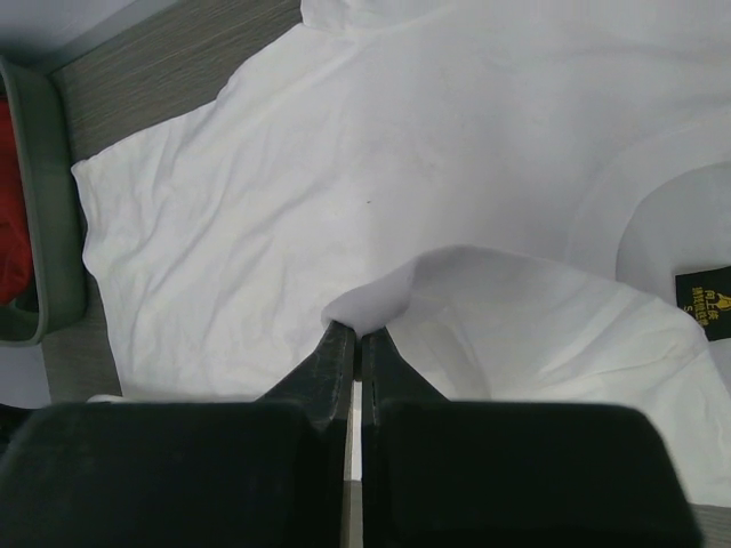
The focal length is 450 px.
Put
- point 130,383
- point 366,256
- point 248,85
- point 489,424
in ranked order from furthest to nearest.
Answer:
point 130,383 > point 248,85 > point 366,256 > point 489,424

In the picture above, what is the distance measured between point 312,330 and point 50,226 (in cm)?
35.7

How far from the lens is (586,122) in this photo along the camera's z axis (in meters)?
0.259

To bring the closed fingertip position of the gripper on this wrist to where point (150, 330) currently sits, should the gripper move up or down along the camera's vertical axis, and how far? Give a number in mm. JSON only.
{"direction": "down", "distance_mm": 47}

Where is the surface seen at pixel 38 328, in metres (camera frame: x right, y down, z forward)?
(-0.377, 0.063, 0.507)

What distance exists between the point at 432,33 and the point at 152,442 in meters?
0.321

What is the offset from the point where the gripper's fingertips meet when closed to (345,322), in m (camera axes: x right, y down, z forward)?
(-0.004, -0.003, -0.016)

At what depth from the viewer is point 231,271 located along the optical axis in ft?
1.389

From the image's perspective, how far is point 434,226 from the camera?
0.314 metres

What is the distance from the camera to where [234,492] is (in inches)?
1.19

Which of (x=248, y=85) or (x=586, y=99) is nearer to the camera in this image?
(x=586, y=99)

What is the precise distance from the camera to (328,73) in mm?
339

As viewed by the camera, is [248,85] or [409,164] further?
[248,85]

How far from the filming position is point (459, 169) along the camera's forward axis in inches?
11.80

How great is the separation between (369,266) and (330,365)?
0.821 feet

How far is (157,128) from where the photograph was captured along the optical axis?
17.71 inches

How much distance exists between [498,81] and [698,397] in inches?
8.60

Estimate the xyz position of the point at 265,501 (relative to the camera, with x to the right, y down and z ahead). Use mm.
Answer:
(-7, 16, 32)

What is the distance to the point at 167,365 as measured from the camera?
498mm

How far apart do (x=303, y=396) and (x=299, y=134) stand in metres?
0.315

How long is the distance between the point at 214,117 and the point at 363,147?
163 millimetres

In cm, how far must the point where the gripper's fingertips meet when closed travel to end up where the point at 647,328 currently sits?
19.2

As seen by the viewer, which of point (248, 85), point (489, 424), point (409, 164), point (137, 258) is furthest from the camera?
point (137, 258)

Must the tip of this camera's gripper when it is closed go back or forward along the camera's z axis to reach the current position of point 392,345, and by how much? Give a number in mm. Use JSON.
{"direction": "back", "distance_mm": 37}

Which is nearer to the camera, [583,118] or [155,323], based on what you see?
[583,118]

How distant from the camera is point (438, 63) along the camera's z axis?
11.72 inches

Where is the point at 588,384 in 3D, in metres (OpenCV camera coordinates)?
(0.132, 0.066, 0.265)
